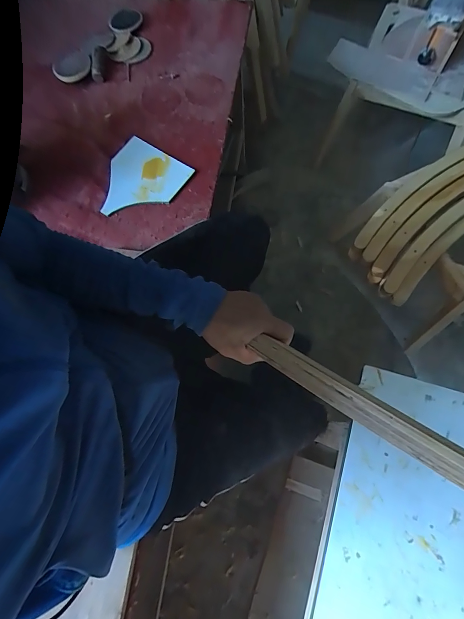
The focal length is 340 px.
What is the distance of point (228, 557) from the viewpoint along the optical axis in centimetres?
112.3

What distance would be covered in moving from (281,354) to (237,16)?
96.1 centimetres

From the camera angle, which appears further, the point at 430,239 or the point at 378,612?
the point at 430,239

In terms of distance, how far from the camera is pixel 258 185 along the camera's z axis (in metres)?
1.50

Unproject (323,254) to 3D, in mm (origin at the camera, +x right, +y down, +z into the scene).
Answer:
(385, -232, 1407)

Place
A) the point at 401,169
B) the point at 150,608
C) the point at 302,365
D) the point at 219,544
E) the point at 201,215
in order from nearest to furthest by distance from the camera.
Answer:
the point at 302,365
the point at 201,215
the point at 150,608
the point at 219,544
the point at 401,169

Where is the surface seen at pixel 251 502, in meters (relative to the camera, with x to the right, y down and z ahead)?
(0.068, 0.665, 1.157)

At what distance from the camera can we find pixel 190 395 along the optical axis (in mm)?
513

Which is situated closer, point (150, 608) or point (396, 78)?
point (150, 608)

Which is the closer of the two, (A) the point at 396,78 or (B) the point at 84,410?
(B) the point at 84,410

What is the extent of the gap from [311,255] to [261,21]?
2.713 feet

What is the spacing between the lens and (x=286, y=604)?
805mm

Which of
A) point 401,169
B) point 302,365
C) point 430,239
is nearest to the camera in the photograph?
point 302,365

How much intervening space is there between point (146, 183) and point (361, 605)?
820 millimetres

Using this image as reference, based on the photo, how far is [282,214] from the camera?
1529 millimetres

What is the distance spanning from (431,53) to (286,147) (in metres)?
0.71

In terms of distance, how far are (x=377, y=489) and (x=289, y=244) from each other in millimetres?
1108

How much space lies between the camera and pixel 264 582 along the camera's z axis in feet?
2.73

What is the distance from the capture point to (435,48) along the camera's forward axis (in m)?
1.13

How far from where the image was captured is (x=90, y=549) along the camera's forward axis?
11.95 inches

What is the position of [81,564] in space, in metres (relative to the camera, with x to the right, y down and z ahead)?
(-0.133, 0.224, 0.296)

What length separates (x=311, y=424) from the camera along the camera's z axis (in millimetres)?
678

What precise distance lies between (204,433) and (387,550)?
0.29 metres
